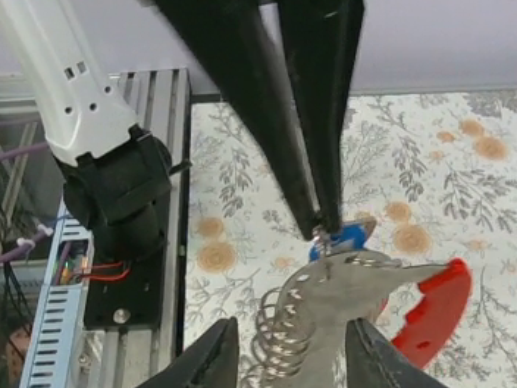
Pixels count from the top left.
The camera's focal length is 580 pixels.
How far is it from the fingertips to the red tag? Answer: 125 millimetres
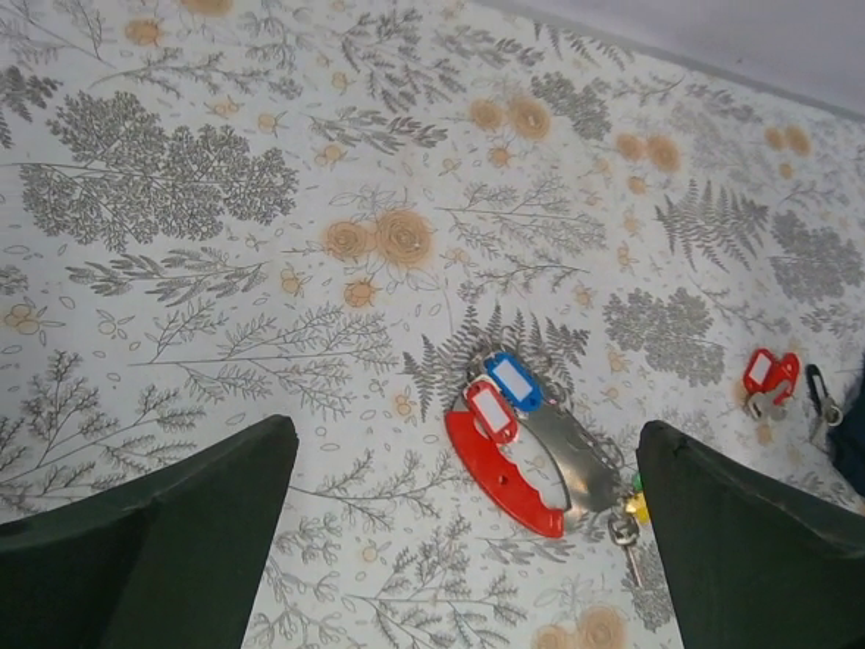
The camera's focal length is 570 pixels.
How far is it from the fingertips to the blue-tagged key? Answer: 260 millimetres
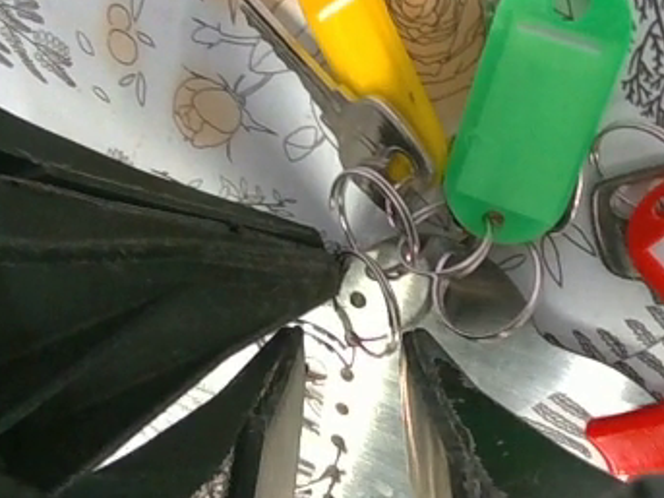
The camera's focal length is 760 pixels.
How far is it from the fingertips to the green-tagged key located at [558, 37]? Answer: 68 millimetres
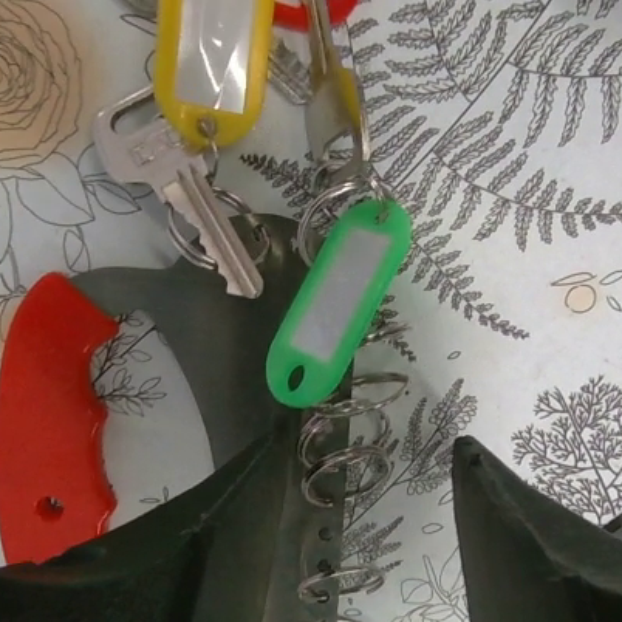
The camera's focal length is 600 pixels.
How far is it from the fingertips to the green tag? Answer: 36 millimetres
